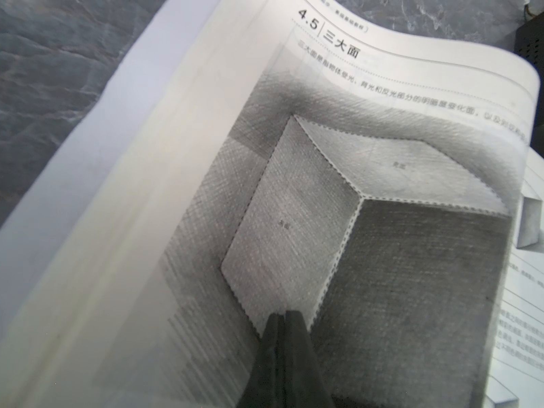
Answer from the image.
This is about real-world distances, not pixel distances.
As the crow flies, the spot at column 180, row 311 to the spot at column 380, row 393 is 0.080 metres.
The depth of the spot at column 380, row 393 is 0.085 metres.
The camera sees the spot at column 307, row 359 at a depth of 0.071 metres.
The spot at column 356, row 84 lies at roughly 0.124 metres from the camera.
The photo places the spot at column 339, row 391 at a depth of 0.087 metres.
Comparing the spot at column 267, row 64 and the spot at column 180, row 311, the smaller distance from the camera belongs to the spot at column 180, row 311.
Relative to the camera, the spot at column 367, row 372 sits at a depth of 0.087 metres.
